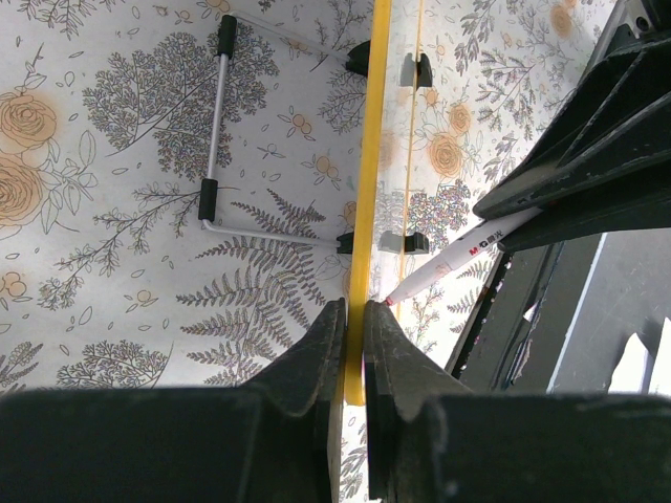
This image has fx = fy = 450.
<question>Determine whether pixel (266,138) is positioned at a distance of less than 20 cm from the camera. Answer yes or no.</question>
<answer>No</answer>
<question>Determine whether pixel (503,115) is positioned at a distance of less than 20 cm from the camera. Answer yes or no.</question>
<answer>No</answer>
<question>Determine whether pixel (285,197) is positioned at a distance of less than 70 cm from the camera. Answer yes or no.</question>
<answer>Yes</answer>
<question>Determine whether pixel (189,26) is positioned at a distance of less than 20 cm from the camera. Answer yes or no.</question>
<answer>No</answer>
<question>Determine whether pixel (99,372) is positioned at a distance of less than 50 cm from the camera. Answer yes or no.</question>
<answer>Yes</answer>
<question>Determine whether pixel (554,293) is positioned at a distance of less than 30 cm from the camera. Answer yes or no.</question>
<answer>No</answer>
